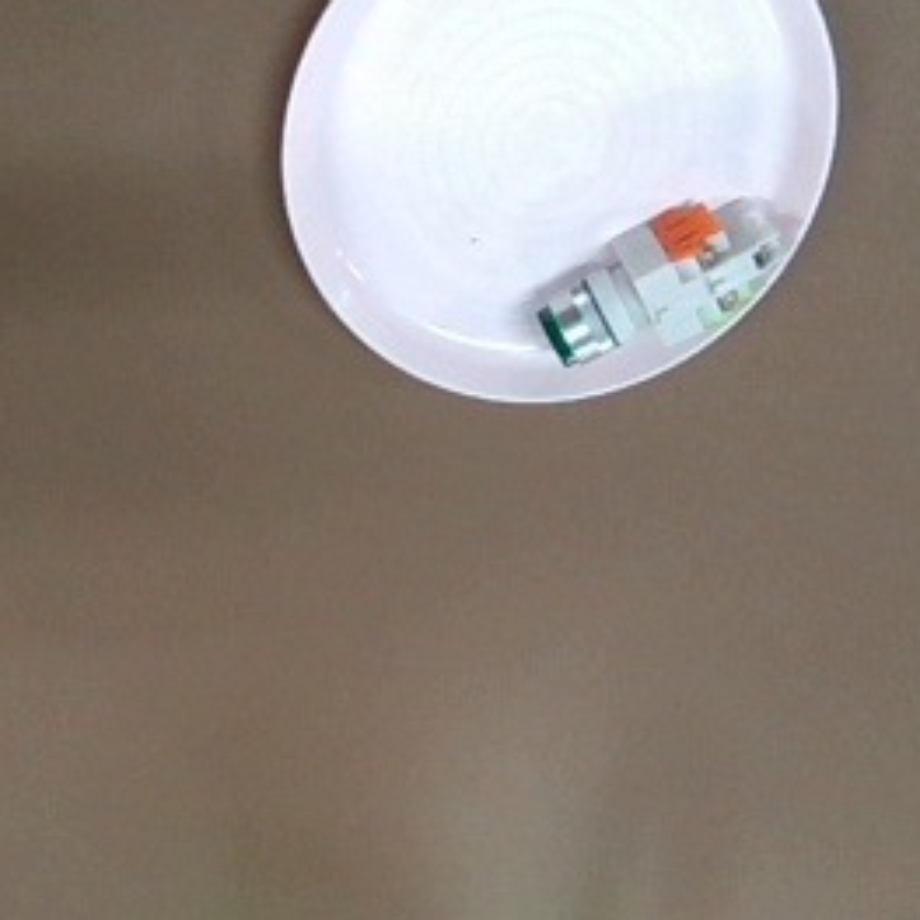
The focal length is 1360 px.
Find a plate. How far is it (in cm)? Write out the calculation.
Pixel: (582, 50)
Edges: (285, 131), (834, 131)
Size in the image = 834 − 285 = 549 px
True size ≈ 18.4 cm
Depth = focal length × true size / size in the image = 1360 × 18.4 / 549 = 45.6 cm
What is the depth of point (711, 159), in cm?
46.6
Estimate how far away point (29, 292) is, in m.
0.495
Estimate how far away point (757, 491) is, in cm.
54.0
